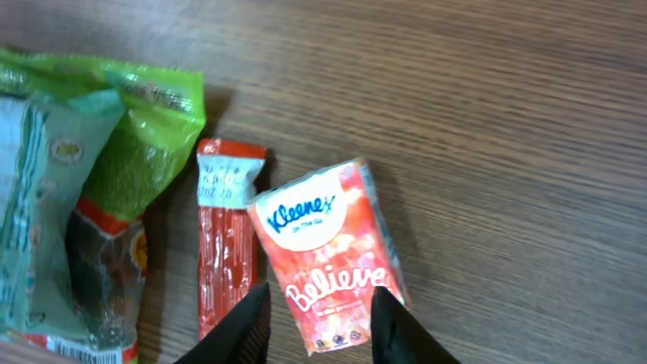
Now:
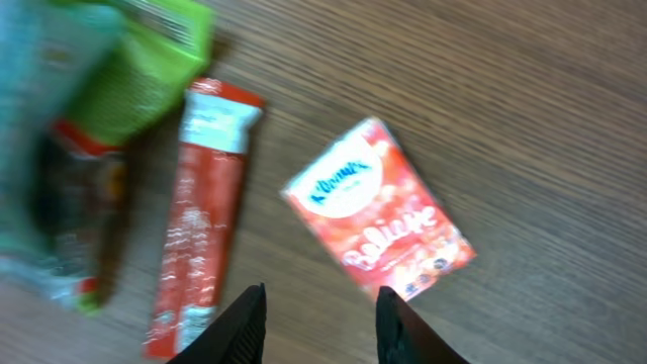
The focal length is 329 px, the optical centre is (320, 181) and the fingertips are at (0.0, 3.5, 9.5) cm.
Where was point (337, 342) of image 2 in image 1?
out of view
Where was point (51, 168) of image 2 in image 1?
[79, 250]
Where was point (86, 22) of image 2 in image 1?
[90, 111]
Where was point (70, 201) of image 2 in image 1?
[101, 279]
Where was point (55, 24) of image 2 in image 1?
[62, 120]
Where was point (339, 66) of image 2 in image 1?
[339, 102]
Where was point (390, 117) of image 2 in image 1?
[401, 145]
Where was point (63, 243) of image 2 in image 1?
[102, 319]
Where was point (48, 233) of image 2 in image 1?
[86, 311]
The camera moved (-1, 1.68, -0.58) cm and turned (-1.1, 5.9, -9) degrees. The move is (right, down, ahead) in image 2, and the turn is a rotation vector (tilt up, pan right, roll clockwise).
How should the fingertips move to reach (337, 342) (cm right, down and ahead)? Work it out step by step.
In image 1: out of view, so can't triangulate
Depth by eye ~ 17.6 cm
Right of the camera = (x - centre x) * depth / focal length = (337 - 320) * 17.6 / 329 = 0.9 cm
Down from the camera = (y - centre y) * depth / focal length = (342 - 181) * 17.6 / 329 = 8.6 cm
From the fingertips = (right, down, depth) - fingertips = (0.9, 8.6, 17.6) - (0.0, 3.5, 9.5) = (0.9, 5.1, 8.1) cm
Between the fingers? no
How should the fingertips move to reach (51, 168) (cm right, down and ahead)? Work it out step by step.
In image 1: (79, 250)
Lens distortion: small
Without the rotation = (79, 250) rotated by (1.1, -5.9, 9) degrees = (15, 205)
Disparity in y = 205 - 168 = 37 px
Pixels from centre = 205 - 181 = 24 px
Depth = (focal length * move down - pixels from centre * move ahead) / disparity = (329 * 1.68 - 24 * (-0.58)) / 37 = (552.72 - (-13.92)) / 37 = 566.64 / 37 = 15.3 cm
Right of the camera ~ -12.7 cm
Down from the camera ~ -0.6 cm
From the fingertips = (right, down, depth) - fingertips = (-12.7, -0.6, 15.3) - (0.0, 3.5, 9.5) = (-12.7, -4.1, 5.8) cm
Between the fingers? no
